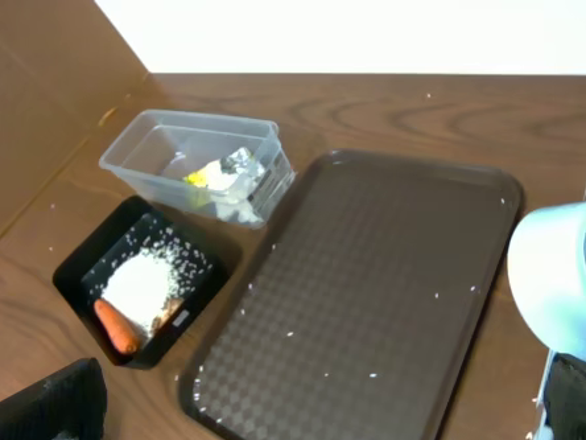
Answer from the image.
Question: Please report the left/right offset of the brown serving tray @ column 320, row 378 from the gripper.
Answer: Left: 1.1 cm.

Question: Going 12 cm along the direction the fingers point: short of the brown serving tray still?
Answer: Yes.

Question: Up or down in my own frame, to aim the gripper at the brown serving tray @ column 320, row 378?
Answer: Down.

